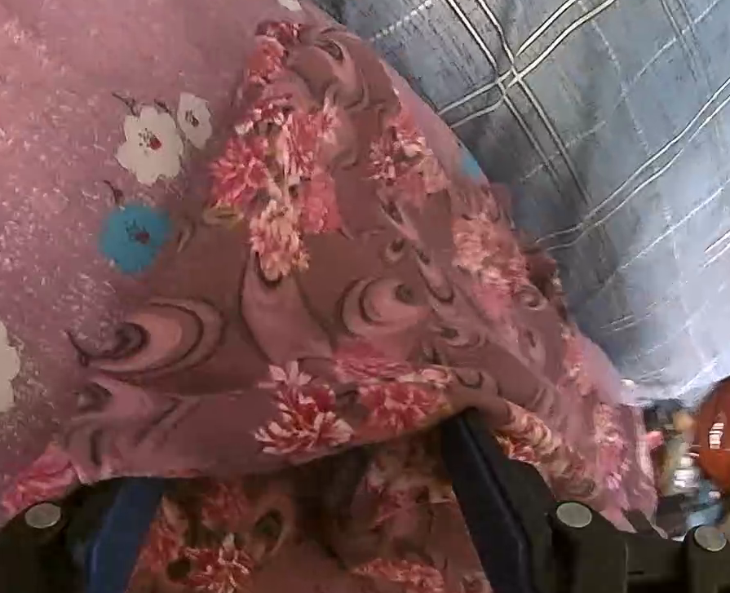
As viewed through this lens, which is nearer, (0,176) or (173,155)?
(0,176)

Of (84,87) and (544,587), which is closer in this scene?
(544,587)

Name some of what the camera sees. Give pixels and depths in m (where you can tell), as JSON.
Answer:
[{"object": "blue plaid sheet", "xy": [620, 19], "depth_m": 0.250}, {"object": "small floral cloth", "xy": [302, 272]}]

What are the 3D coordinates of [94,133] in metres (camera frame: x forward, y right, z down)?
(0.118, -0.074, -0.045)

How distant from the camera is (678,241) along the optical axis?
0.373 metres

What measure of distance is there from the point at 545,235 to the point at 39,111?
1.074ft

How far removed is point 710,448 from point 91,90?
762 mm

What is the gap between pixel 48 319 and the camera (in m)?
0.098

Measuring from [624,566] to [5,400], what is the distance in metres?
0.122

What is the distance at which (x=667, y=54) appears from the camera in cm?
26.6

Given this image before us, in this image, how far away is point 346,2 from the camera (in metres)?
0.238

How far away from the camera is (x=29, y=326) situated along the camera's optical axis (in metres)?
0.094

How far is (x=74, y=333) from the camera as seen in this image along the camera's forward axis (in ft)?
0.334

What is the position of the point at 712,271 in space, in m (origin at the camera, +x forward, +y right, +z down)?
(0.407, 0.342, -0.023)

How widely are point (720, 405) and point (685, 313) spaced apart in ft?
0.803

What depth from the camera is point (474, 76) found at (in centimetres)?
27.2

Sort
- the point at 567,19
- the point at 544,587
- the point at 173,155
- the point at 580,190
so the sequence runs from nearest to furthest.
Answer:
the point at 544,587 < the point at 173,155 < the point at 567,19 < the point at 580,190

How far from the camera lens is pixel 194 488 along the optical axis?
11.1cm
